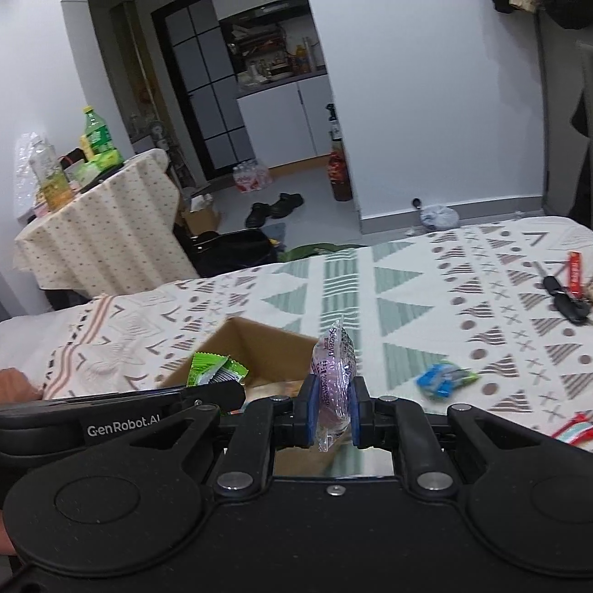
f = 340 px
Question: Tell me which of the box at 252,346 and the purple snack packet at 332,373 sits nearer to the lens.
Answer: purple snack packet

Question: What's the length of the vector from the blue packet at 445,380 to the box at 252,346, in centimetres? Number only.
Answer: 21.5

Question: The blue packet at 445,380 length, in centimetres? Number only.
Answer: 4.9

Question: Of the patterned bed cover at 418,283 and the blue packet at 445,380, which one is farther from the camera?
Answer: patterned bed cover

